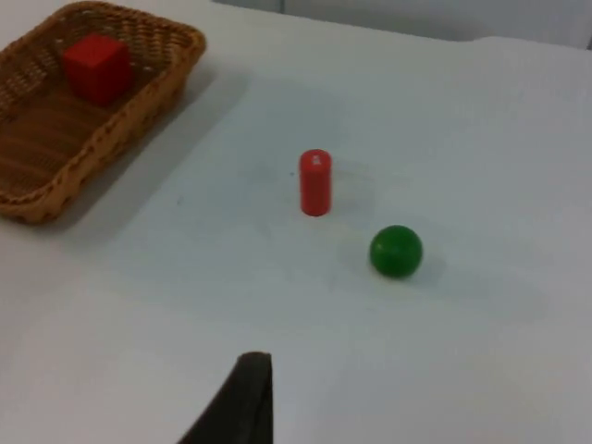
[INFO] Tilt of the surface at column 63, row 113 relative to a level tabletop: 1°
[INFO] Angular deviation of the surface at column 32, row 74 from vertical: 14°
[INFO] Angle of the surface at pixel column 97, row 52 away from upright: 88°
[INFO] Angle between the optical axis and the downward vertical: 42°
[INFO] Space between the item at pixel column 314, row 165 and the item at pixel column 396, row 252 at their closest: 0.07 m
